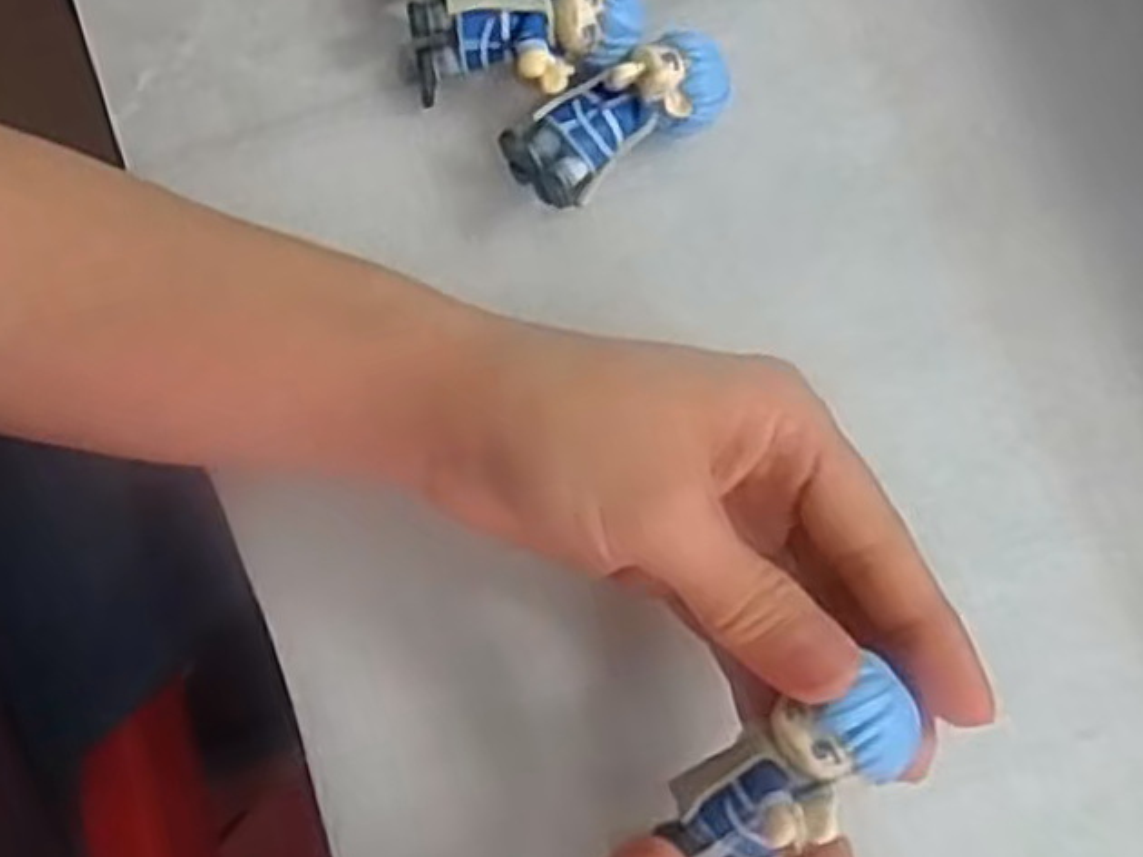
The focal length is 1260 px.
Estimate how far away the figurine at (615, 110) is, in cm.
33.7
